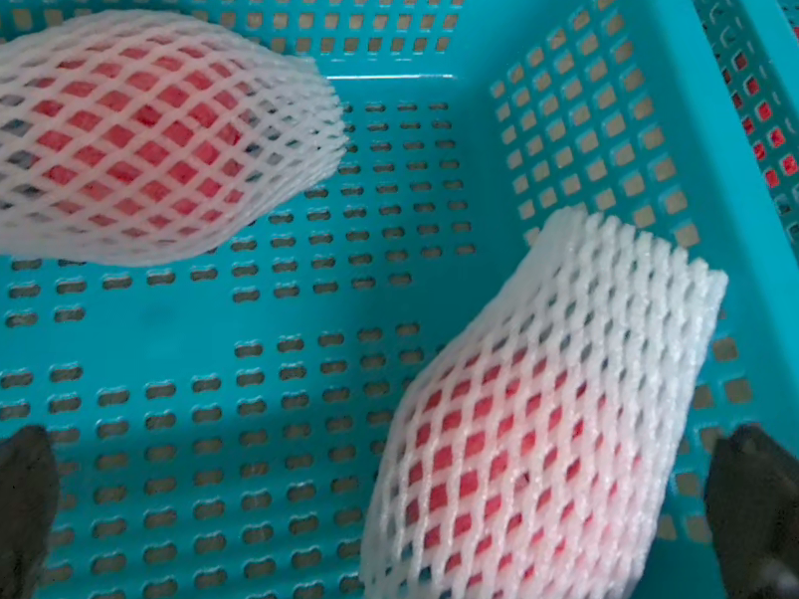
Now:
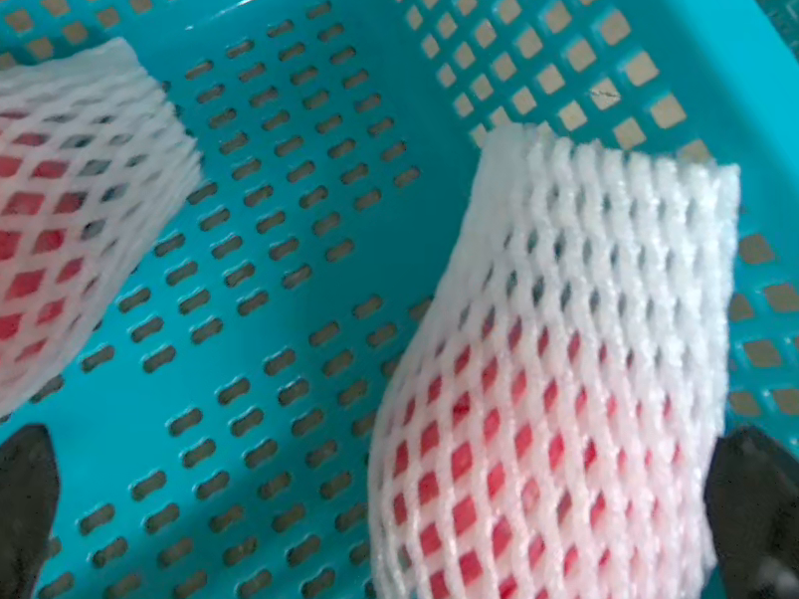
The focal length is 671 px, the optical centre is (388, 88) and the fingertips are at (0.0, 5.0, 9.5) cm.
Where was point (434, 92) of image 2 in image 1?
[506, 194]
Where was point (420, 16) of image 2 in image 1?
[514, 134]
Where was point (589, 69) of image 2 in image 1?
[637, 195]
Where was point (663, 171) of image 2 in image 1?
[677, 255]
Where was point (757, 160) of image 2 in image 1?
[742, 280]
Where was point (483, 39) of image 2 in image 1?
[561, 160]
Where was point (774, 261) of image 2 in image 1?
[737, 359]
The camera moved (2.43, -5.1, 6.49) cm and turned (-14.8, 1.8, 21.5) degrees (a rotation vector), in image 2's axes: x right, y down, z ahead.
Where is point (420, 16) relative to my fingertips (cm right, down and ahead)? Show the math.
Match in image 1: (514, 134)
Lens distortion: small, but non-square pixels can throw off triangulation
Estimated depth ≈ 22.0 cm
Right of the camera ≈ 1.0 cm
Down from the camera ≈ -2.2 cm
Offset = (right, down, depth) - fingertips = (1.0, -2.2, 22.0) - (0.0, 5.0, 9.5) = (1.0, -7.2, 12.5) cm
Between the fingers? no
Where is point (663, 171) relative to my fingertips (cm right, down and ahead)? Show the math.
Match in image 1: (677, 255)
Lens distortion: small
Corrected for the turn = (677, 255) rotated by (14.8, -1.8, -21.5) degrees = (658, -29)
Parallax in y = -29 - 171 = -200 px
Pixels from centre = -29 - 88 = -117 px
Depth = (focal length * move down - pixels from centre * move ahead) / parallax = (671 * (-5.1) - (-117) * 6.49) / (-200) = (-3422.1 - (-759.33)) / (-200) = -2662.77 / (-200) = 13.3 cm
Right of the camera ≈ 5.4 cm
Down from the camera ≈ 1.5 cm
Offset = (right, down, depth) - fingertips = (5.4, 1.5, 13.3) - (0.0, 5.0, 9.5) = (5.4, -3.5, 3.8) cm
Between the fingers? no
